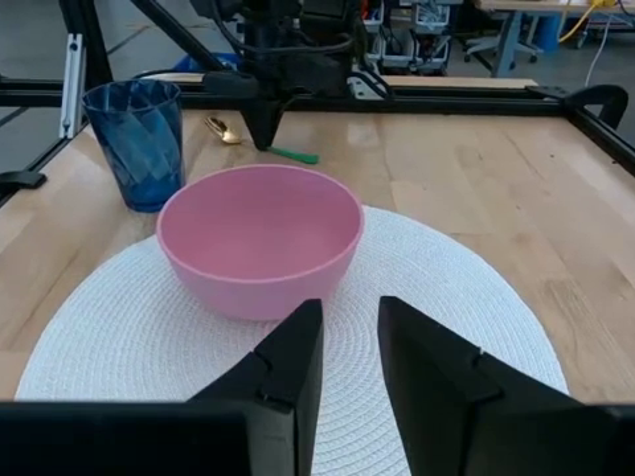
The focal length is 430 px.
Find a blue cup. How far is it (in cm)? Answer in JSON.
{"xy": [139, 111], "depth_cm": 37.9}
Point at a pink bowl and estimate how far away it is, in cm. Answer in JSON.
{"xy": [259, 226], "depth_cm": 38.7}
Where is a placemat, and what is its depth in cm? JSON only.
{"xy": [134, 344], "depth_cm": 30.6}
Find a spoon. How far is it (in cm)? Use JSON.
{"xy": [216, 124], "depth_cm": 61.9}
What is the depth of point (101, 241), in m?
0.41
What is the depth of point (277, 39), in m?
0.47
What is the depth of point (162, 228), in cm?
31.0
